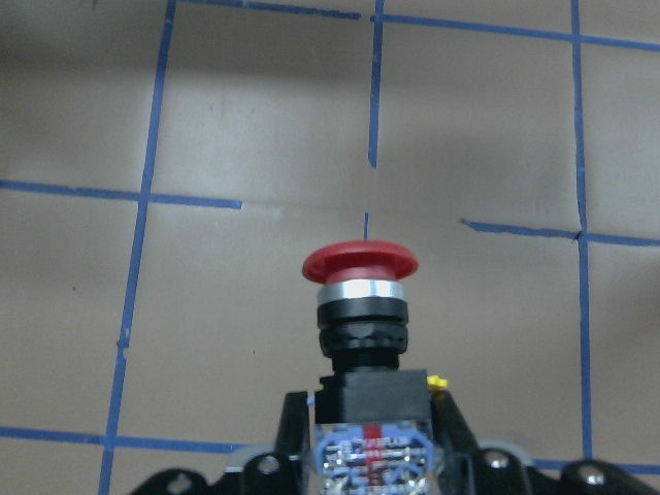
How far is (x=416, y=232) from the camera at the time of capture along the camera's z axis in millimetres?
514

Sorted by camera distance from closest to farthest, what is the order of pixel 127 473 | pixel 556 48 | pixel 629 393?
1. pixel 127 473
2. pixel 629 393
3. pixel 556 48

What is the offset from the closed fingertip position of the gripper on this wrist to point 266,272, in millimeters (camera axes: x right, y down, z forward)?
(-83, -30, 336)

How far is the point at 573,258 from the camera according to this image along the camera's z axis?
0.521m

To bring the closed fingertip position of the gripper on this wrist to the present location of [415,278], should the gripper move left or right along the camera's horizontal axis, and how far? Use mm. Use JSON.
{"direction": "right", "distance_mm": 73}

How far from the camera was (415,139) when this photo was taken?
1.750ft

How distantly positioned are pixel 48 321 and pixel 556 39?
25.34 inches

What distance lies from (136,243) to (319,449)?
0.410 meters

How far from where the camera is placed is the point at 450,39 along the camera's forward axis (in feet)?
1.834

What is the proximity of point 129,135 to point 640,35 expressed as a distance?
2.013 feet

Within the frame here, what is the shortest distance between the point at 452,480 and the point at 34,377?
47.1 centimetres

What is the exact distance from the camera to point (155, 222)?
49.7 centimetres

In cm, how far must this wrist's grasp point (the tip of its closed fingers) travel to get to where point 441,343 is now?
35.2

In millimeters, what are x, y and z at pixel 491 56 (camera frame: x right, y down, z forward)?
(182, -221, 559)

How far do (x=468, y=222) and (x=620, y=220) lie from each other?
6.86 inches

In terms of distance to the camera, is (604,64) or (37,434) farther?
(604,64)

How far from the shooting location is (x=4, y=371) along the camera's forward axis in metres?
0.461

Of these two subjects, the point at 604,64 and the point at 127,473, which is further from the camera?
the point at 604,64

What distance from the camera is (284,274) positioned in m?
0.497

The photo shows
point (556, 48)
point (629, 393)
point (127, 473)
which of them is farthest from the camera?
point (556, 48)

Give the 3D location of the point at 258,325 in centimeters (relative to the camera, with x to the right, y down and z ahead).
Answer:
(-7.9, 8.3, 48.6)

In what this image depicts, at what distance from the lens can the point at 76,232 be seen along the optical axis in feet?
1.606

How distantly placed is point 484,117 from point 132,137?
0.390m

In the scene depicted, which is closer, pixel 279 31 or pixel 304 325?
pixel 304 325

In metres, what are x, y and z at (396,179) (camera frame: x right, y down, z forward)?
(0.066, -0.071, 0.524)

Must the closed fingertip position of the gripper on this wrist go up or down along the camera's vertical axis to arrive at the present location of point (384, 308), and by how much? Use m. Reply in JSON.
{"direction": "up", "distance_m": 0.039}

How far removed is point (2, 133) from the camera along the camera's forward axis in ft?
1.649
